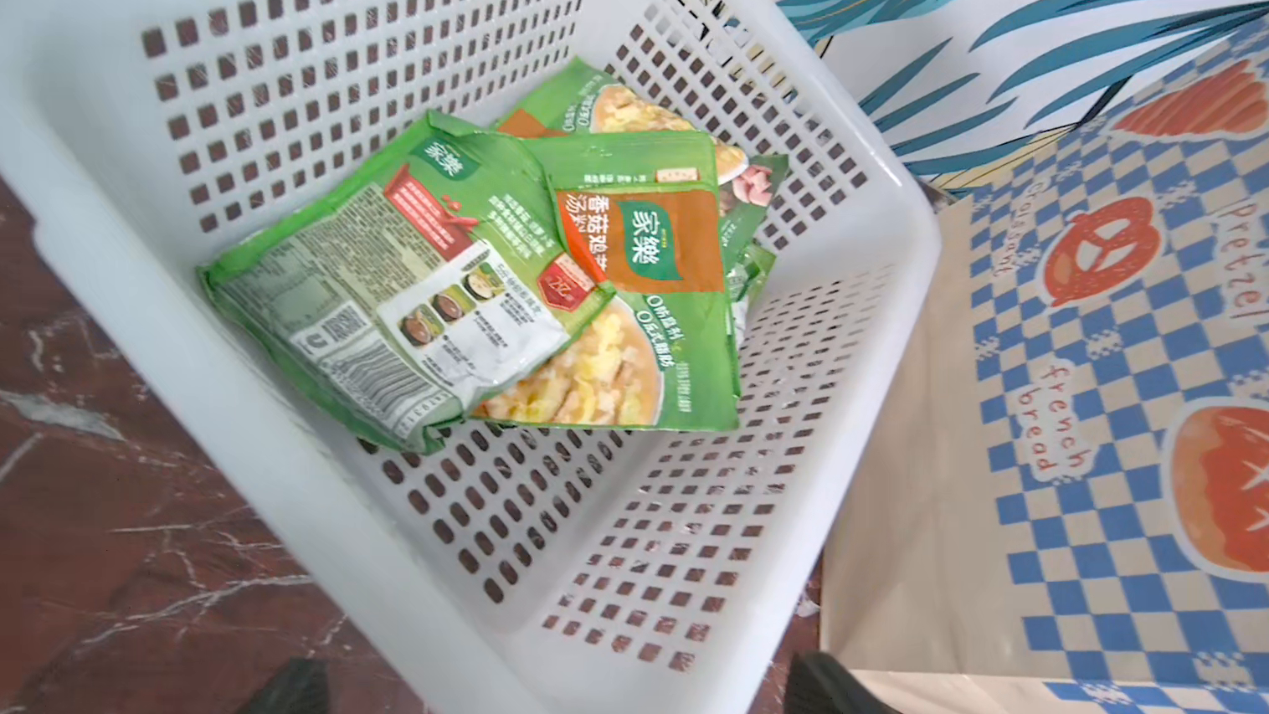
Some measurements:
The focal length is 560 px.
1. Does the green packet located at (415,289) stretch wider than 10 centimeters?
Yep.
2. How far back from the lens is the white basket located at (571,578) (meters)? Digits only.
0.242
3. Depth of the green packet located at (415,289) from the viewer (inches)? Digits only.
10.0
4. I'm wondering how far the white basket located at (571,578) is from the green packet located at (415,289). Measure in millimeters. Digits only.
138
